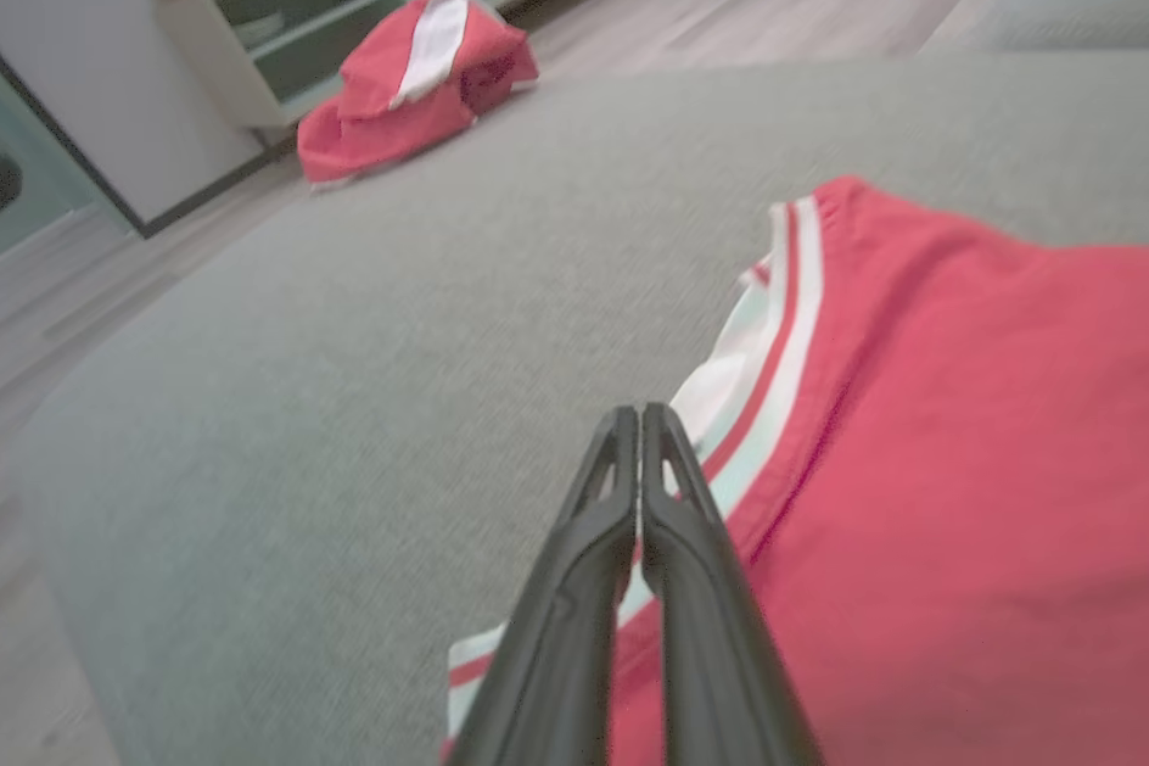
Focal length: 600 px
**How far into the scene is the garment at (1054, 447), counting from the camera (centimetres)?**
10.6

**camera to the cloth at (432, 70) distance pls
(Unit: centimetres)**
42.5

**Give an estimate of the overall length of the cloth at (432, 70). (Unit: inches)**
7.5

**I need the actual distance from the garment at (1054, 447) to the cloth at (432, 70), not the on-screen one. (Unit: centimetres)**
45.2

